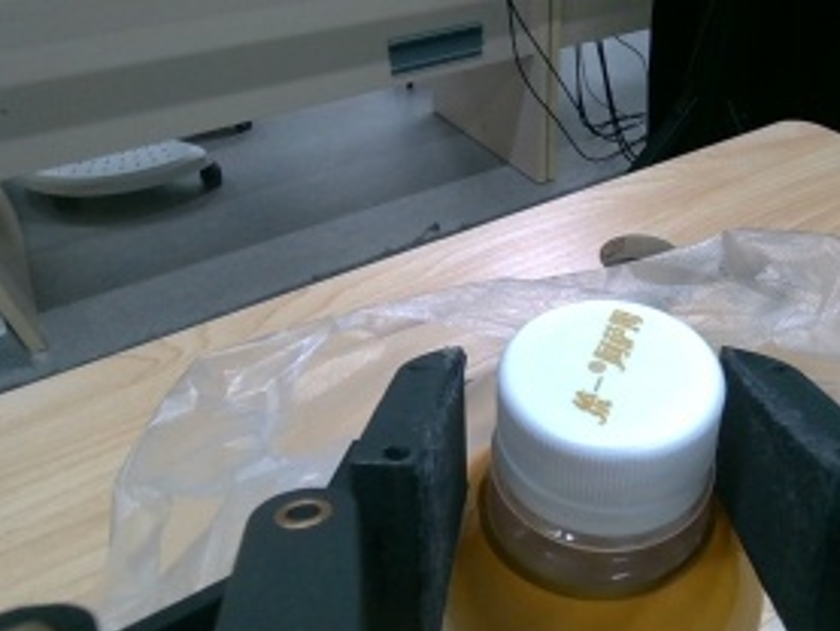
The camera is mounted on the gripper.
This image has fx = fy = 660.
Should a person facing the camera turn left to look at the bottle at x=604, y=608?
A) no
B) yes
Answer: B
One statement says the bottle at x=604, y=608 is right of the image centre; another says it is left. Which should be accepted, the second or the first?
A) the first
B) the second
Answer: A
